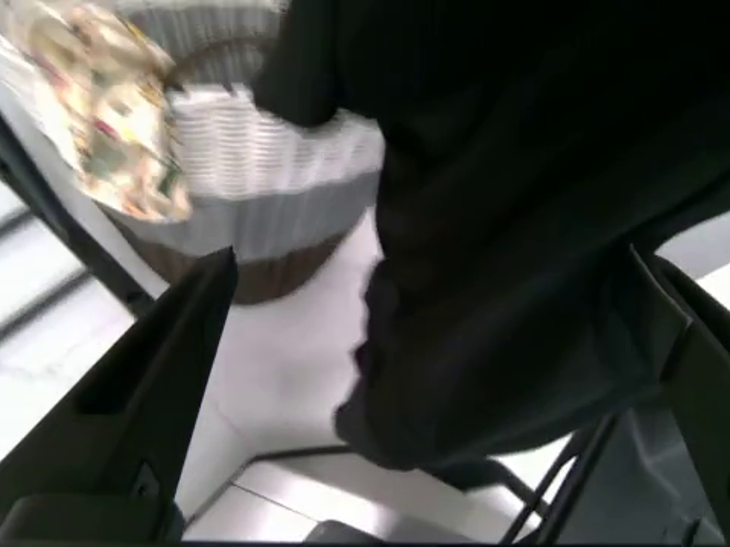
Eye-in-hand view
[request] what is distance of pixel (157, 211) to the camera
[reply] about 47 cm
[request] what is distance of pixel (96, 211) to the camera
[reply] about 82 cm
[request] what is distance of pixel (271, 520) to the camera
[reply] about 47 cm
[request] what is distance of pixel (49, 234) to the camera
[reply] about 80 cm
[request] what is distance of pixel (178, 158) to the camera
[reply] about 44 cm
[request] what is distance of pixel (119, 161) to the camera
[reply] about 39 cm
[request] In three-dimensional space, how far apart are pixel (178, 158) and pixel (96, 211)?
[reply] about 47 cm
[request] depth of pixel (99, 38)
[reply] about 33 cm
